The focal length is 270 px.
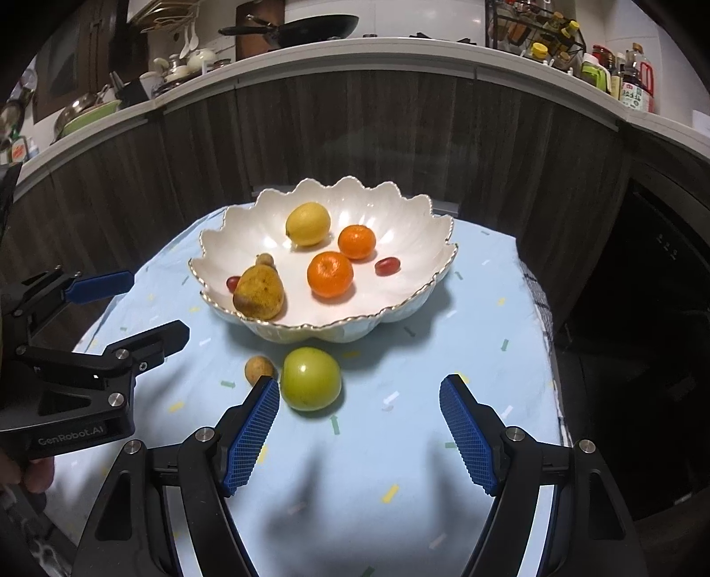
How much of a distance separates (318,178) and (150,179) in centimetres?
61.9

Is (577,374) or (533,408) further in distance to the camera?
(577,374)

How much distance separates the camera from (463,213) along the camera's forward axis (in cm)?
59.7

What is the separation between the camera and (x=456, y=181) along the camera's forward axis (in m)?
0.548

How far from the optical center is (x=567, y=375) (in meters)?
0.583

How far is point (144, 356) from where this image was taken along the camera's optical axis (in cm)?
9.9

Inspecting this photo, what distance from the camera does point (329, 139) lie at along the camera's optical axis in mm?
563

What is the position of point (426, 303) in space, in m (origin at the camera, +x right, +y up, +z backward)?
(0.070, 0.003, -0.282)

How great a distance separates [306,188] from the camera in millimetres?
371

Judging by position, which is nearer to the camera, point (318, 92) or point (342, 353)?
point (342, 353)

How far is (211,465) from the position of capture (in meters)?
0.062

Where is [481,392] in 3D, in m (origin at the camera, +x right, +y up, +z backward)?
(0.100, -0.070, -0.201)

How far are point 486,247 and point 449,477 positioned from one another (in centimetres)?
30.1

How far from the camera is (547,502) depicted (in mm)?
123

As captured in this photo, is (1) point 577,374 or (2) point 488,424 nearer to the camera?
(2) point 488,424

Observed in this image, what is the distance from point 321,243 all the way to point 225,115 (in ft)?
1.919

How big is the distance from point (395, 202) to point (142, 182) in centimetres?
86.8

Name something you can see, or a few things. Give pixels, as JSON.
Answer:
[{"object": "wire rack", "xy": [532, 26]}]
